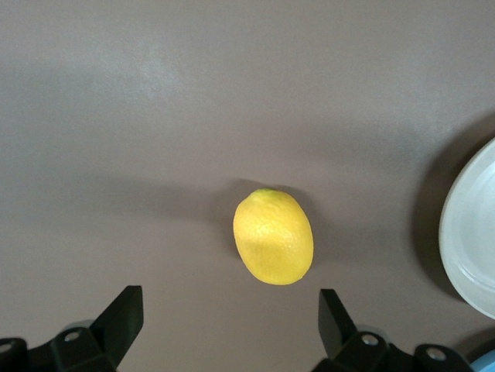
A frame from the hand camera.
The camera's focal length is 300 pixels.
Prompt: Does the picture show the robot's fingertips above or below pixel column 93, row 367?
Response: above

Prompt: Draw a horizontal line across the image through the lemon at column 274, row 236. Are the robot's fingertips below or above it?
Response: below

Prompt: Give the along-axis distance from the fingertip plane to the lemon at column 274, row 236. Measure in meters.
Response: about 0.061 m

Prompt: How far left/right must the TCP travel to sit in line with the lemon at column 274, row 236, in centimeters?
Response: 2.9 cm to the right

